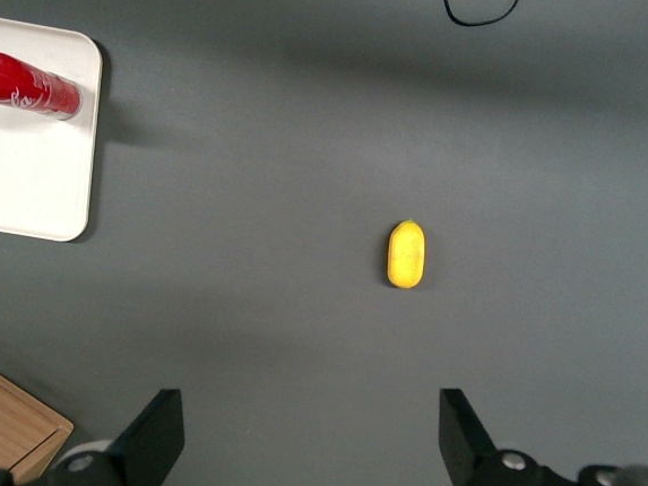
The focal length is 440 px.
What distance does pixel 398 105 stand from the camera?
571 millimetres

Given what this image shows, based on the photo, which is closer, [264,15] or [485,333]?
[264,15]

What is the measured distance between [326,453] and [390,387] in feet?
0.455

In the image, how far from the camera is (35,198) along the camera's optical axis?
1.915 ft

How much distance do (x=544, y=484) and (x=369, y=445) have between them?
0.596m

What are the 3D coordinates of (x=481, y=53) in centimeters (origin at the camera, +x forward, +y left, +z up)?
(56.3, -20.5, 24.7)

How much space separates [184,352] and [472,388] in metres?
0.414

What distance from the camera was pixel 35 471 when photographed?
56.2cm

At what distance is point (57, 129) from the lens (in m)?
0.573

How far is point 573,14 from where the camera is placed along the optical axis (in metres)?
0.557

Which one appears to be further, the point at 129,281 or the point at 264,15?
the point at 129,281

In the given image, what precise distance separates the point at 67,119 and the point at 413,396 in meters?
0.602

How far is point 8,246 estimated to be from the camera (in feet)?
1.948

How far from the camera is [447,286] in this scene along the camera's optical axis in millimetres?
602

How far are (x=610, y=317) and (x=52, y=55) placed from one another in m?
0.832

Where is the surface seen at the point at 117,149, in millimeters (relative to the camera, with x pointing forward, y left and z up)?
(578, 272, 123)

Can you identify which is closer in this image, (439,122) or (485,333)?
(439,122)

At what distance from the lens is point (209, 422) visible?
627mm

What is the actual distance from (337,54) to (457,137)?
0.190 m

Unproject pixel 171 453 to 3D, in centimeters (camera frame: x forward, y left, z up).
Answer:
(12.8, 4.5, -6.3)

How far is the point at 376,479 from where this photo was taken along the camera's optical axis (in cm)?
63.9
